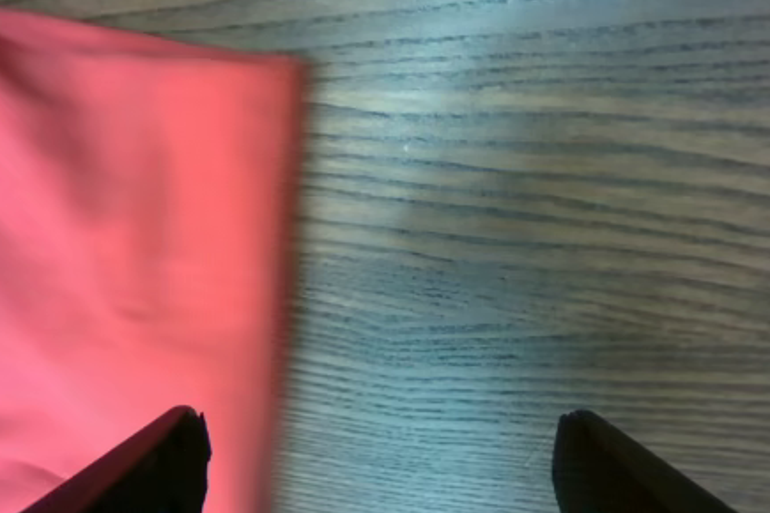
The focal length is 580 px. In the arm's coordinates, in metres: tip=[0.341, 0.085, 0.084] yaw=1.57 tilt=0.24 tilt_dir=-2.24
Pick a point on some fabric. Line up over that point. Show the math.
Fabric: pixel (55, 154)
Spot straight below the gripper: (435, 261)
Gap right in the picture ≈ -0.132 m
Gap up in the picture ≈ 0.029 m
Picture right, in the arm's axes = (cos(yaw), sin(yaw)) = (cos(1.57), sin(1.57)) = (0.001, 1.000)
Picture up, in the arm's axes = (-sin(yaw), cos(yaw)) = (-1.000, 0.001)
Move = gap right × picture right + gap up × picture up = -0.132 × (0.001, 1.000) + 0.029 × (-1.000, 0.001) = (-0.029, -0.132) m
New position = tip + move = (0.341, 0.085) + (-0.029, -0.132) = (0.312, -0.047) m
Distance to move = √((-0.029)² + (-0.132)²) = 0.135 m
Lined up before the move (within 0.02 m)? 0.135 ≥ 0.02, so no
